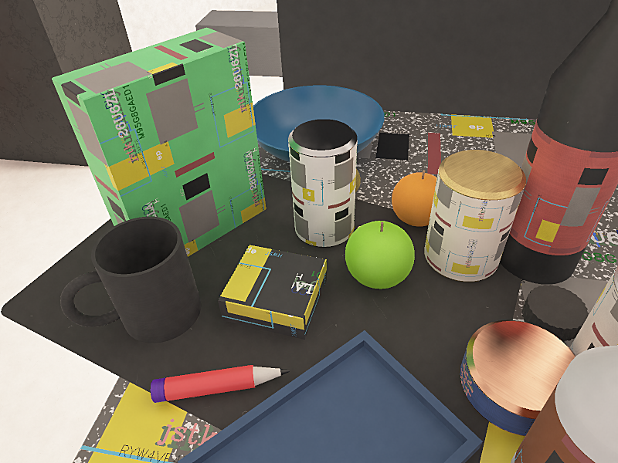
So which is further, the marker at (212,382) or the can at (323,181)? The can is the farther one.
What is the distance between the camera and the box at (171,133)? The box at (171,133) sits about 41.4cm away.
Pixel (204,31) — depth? Pixel (204,31) sits about 44.7cm away.
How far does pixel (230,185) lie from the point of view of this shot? 49.5cm from the camera.
